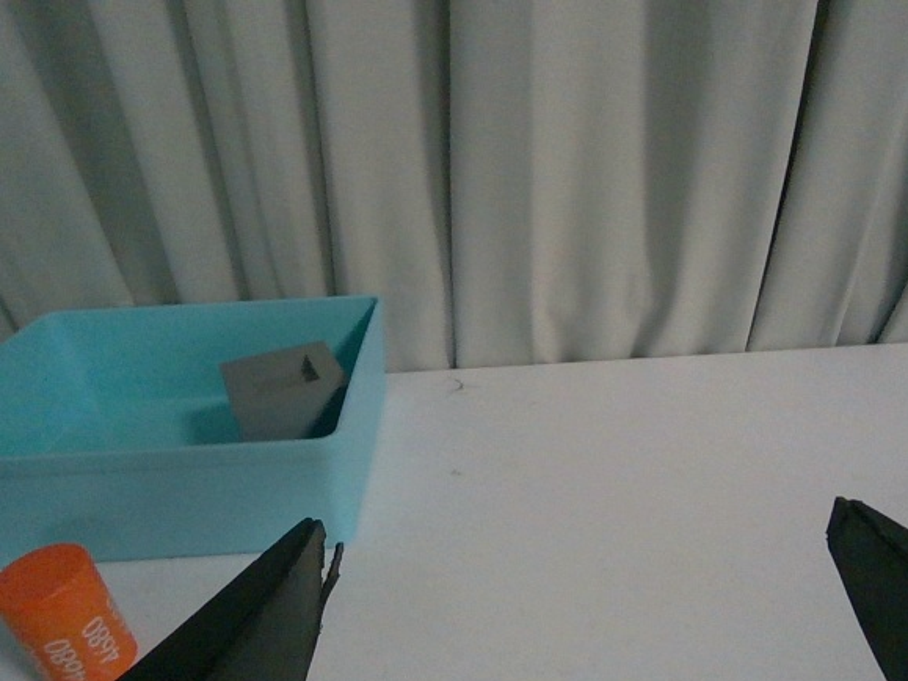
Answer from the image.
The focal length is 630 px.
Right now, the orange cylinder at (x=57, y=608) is 13.7 in from the gripper tips.
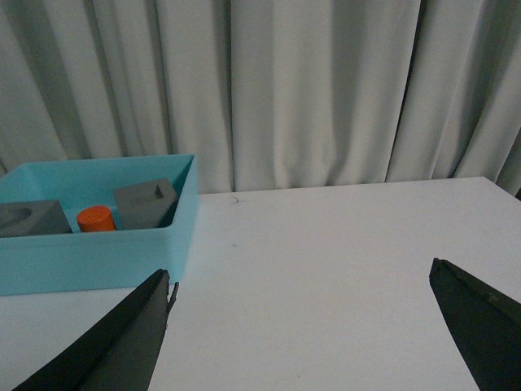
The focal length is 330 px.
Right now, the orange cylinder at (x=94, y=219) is 17.0 in from the gripper tips.
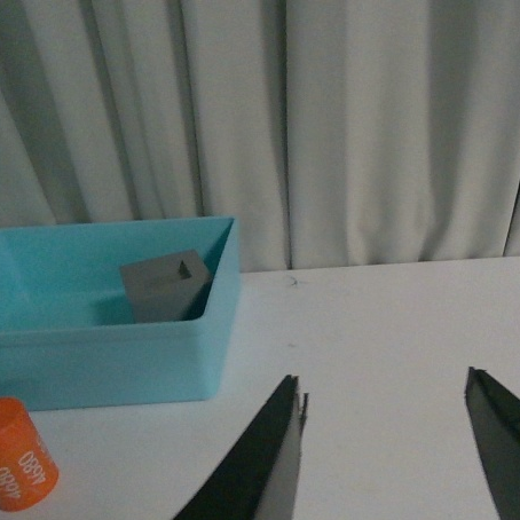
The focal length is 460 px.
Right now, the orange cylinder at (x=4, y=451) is 13.9 in from the gripper tips.
